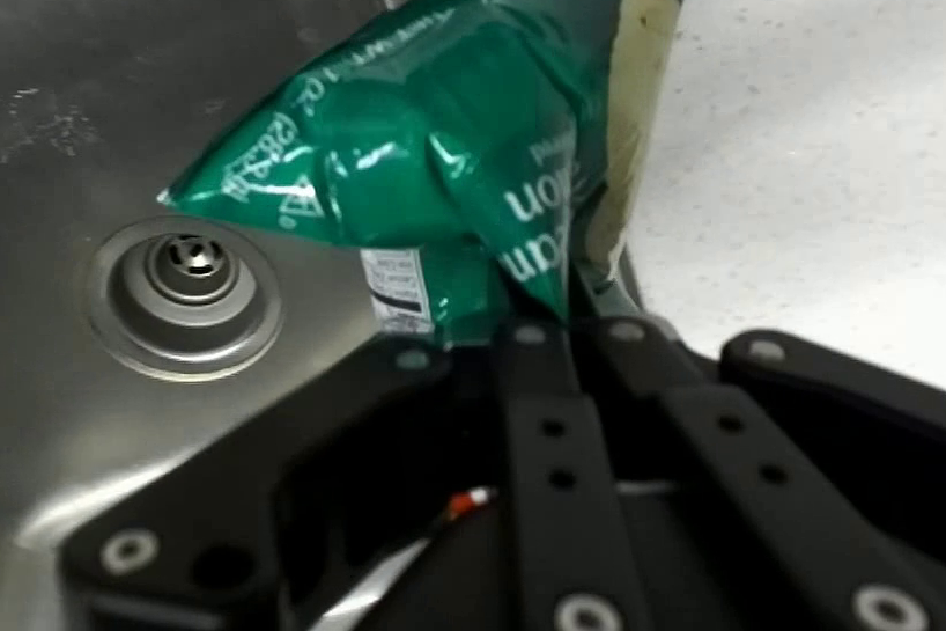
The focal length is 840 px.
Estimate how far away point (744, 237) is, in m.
0.333
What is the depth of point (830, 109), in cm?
30.7
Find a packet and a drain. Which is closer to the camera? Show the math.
Packet: at (428, 152), depth ≈ 12.5 cm
Drain: at (180, 281), depth ≈ 52.0 cm
Depths: 12.5 < 52.0
Answer: packet
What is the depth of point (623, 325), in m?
0.127
